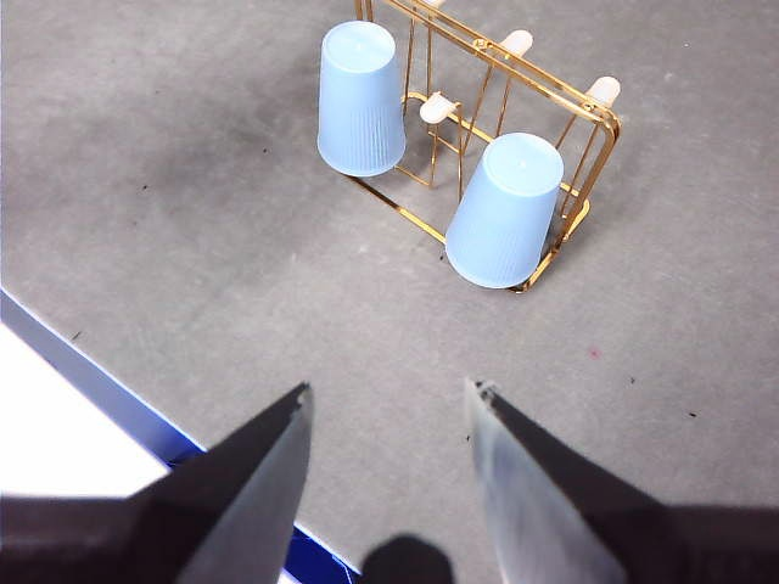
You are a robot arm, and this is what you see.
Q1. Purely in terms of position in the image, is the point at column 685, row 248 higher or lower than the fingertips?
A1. higher

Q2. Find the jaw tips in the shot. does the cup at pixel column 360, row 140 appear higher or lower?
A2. higher

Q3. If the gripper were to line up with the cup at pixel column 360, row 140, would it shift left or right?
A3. left

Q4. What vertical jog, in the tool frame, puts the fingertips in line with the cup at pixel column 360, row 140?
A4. up 0.024 metres

